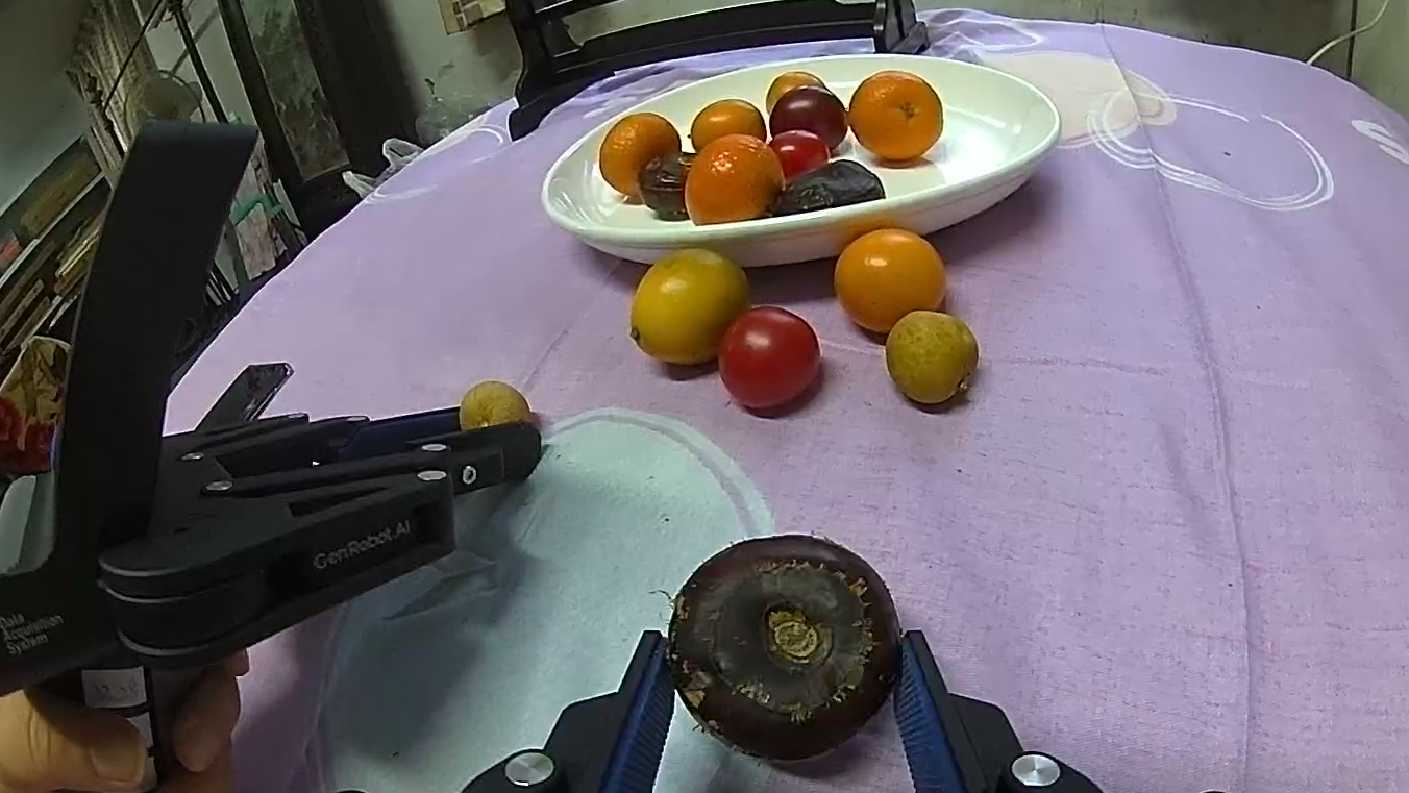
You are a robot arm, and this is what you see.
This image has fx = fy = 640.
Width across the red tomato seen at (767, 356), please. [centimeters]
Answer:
It's about 3.1cm across.
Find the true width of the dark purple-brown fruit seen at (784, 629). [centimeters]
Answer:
Something like 4.1cm.
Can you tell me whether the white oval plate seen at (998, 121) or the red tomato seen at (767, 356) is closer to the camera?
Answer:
The nearer one is the red tomato.
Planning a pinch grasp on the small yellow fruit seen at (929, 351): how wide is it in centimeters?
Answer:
That'd be about 2.7cm.
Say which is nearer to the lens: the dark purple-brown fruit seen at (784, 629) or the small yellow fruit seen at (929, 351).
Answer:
Looks like the dark purple-brown fruit.
